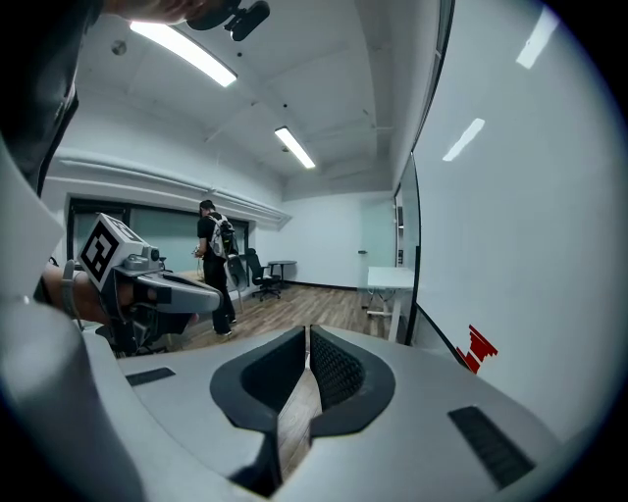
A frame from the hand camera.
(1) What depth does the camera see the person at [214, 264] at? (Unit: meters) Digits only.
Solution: 1.44
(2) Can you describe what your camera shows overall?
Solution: You are looking through a wide fisheye view into a room with white walls and wood-look flooring, with dark gripper jaws at the bottom. A person in dark clothes stands on the left near the windows, with an office chair and tables further back. A hand-held device with a black-and-white marker is close by on the left, and a large glossy white panel is on the right.
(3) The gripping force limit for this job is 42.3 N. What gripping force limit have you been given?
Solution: 42.3 N
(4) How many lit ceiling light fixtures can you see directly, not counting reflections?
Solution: Two light fixtures
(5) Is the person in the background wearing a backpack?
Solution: Yes, the person in the background has a backpack on.
